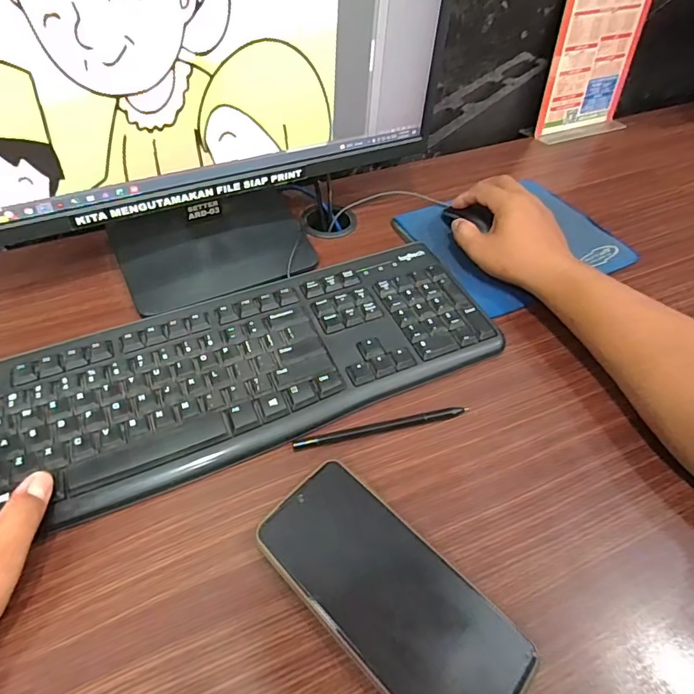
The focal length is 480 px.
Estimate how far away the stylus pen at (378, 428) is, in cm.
36.9
